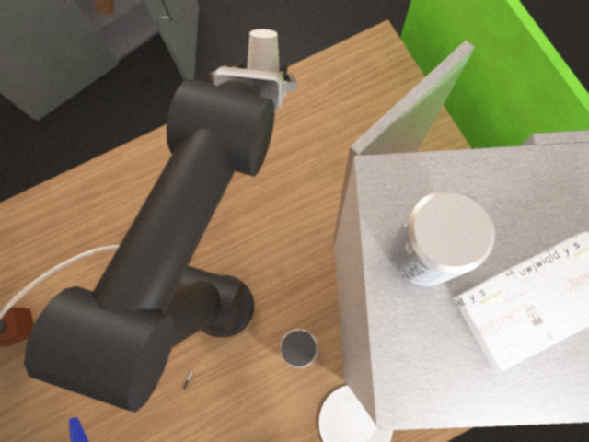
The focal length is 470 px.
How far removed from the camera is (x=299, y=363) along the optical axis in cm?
89.1

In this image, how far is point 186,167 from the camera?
1.823 feet

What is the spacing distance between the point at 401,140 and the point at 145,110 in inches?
60.58

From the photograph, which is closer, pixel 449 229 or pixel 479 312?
pixel 449 229

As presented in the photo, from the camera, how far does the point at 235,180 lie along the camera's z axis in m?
1.13

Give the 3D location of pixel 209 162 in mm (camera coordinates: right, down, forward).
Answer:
(-102, -70, 564)

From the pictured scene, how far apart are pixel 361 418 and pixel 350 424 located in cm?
2.7

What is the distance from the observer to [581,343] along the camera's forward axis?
0.48 meters

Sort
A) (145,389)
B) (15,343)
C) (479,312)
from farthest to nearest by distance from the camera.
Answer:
(15,343)
(145,389)
(479,312)

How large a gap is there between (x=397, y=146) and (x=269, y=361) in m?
0.57

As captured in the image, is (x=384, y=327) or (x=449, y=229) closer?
(x=449, y=229)

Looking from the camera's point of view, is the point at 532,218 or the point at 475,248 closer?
the point at 475,248

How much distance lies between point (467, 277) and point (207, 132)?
344 millimetres

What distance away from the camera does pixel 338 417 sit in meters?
0.99

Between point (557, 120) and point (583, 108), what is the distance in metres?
0.08

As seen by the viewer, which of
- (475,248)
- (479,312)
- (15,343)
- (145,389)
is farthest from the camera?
(15,343)

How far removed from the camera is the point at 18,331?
1.00m

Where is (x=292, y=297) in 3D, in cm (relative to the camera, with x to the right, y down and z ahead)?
(-0.5, 17.3, 105.8)

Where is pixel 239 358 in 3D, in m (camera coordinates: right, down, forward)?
(-0.120, 0.301, 1.031)

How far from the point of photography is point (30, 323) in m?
1.05

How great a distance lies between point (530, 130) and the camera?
100.4 cm

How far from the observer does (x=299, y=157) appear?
3.736 ft

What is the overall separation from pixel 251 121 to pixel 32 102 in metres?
1.68
